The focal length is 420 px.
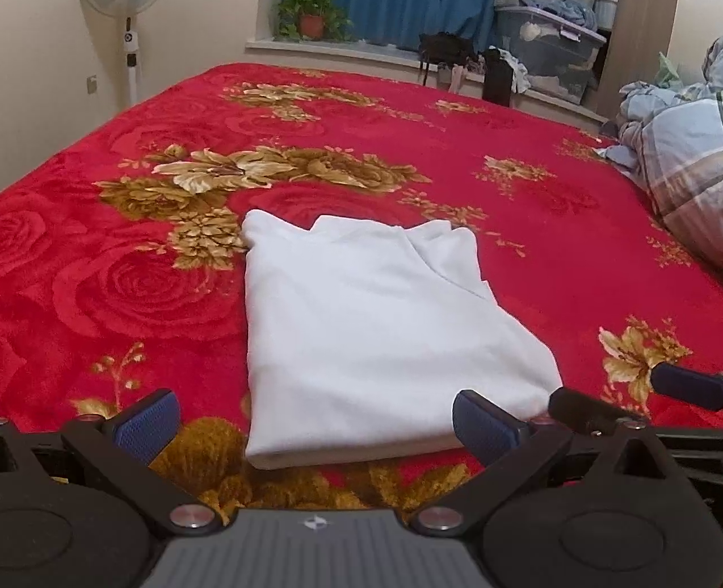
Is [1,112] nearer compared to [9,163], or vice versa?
[1,112]

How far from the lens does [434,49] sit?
191.5 centimetres

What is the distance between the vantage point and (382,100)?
1182mm

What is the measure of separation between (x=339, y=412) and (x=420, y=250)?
7.76 inches

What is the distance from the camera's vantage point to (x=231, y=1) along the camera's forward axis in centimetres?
164.2

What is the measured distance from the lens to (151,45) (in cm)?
168.6

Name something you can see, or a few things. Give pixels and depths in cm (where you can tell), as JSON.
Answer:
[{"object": "red floral bed cover", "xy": [47, 265], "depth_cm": 36.0}, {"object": "plaid quilt", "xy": [716, 185]}, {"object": "white garment", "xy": [365, 333], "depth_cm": 30.9}]

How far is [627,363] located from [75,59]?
2.27 metres

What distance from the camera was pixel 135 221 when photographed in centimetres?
45.6

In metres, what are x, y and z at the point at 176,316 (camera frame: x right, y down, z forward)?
(-0.161, 0.020, 0.344)

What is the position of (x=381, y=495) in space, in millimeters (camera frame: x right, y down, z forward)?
(15, 132, 257)

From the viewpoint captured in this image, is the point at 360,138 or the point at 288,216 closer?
the point at 288,216

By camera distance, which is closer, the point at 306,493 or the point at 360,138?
the point at 306,493

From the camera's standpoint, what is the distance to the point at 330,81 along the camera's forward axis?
131.9cm

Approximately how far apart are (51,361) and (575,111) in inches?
95.92

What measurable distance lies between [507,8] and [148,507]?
267.7 cm

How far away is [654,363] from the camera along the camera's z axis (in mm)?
421

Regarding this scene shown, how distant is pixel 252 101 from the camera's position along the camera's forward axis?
0.98m
